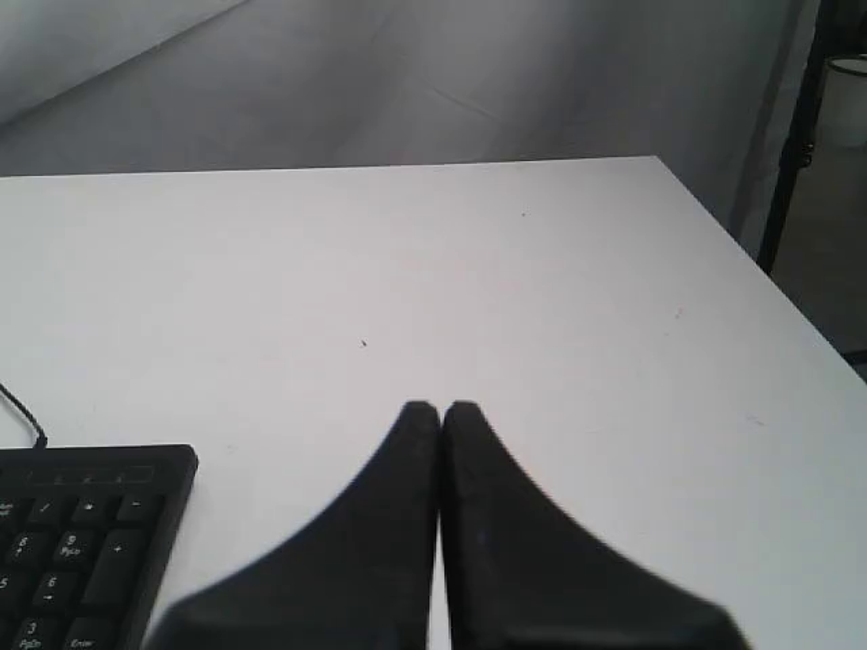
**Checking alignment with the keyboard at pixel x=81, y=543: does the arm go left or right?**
left

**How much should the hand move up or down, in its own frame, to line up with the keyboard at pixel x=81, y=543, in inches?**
4.3 down

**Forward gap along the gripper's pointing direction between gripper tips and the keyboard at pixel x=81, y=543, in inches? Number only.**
4.6

